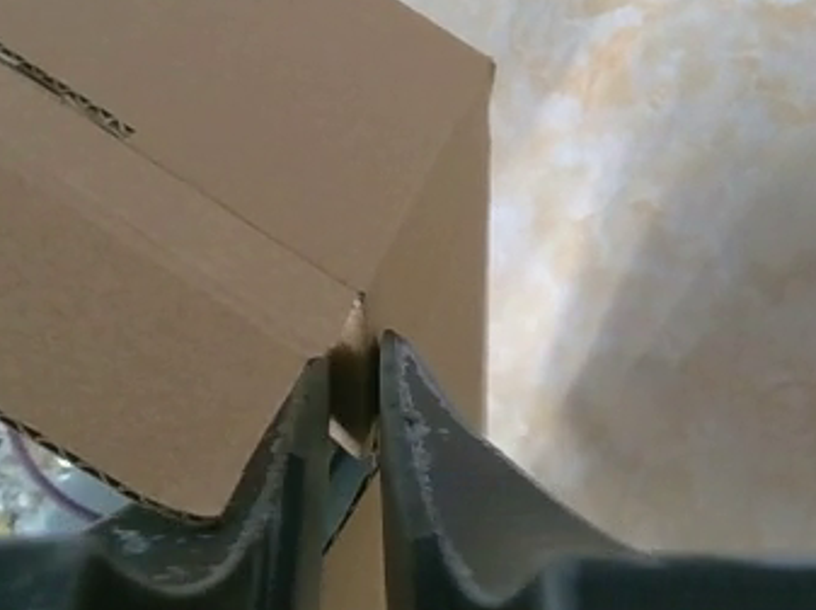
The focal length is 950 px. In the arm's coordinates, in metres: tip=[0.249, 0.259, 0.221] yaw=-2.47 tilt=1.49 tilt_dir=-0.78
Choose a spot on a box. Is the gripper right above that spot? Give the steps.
Box: at (23, 105)
Where the gripper would land: (356, 356)
Gap right in the picture ≈ 0.004 m
Gap up in the picture ≈ 0.020 m
Picture right, in the arm's axes = (cos(yaw), sin(yaw)) = (cos(-2.47), sin(-2.47)) = (-0.783, -0.622)
Picture up, in the arm's axes = (-sin(yaw), cos(yaw)) = (0.622, -0.783)
Move = gap right × picture right + gap up × picture up = 0.004 × (-0.783, -0.622) + 0.020 × (0.622, -0.783) = (0.009, -0.018) m
New position = tip + move = (0.249, 0.259) + (0.009, -0.018) = (0.258, 0.241) m
Distance to move = √(0.009² + (-0.018)²) = 0.02012 m
Lined up (within 0.02 m)? 0.02012 ≥ 0.02, so no
